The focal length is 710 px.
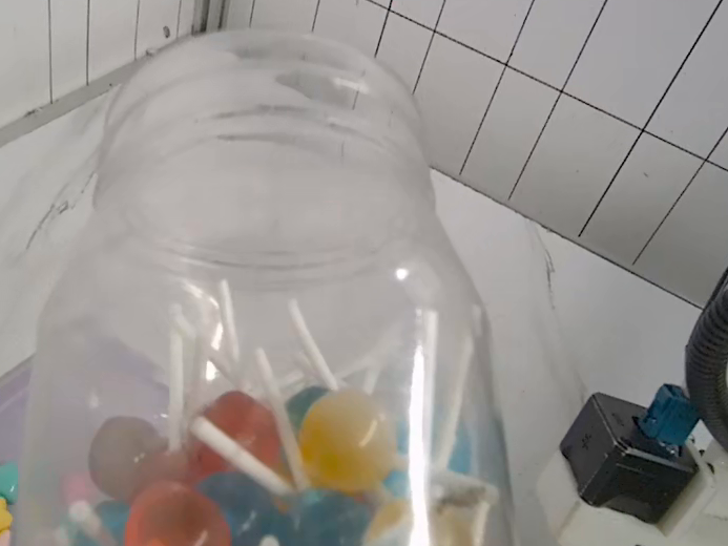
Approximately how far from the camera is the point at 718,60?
0.685m

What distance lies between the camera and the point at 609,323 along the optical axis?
64.9 centimetres

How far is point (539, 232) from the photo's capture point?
2.354ft

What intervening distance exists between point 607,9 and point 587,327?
276mm

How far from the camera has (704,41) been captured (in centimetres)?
68.1

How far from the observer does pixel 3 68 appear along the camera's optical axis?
584 mm

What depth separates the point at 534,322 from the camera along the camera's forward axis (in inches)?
24.36

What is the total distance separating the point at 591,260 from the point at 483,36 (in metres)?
0.236

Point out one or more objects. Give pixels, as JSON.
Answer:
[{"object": "clear jar", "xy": [260, 277]}]

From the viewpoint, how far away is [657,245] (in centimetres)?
78.6

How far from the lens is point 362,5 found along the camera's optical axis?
0.786 metres

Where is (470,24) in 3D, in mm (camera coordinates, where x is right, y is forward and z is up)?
(100, 751, 233)

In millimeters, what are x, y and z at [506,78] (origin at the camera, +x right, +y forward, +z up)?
(138, 762, 184)
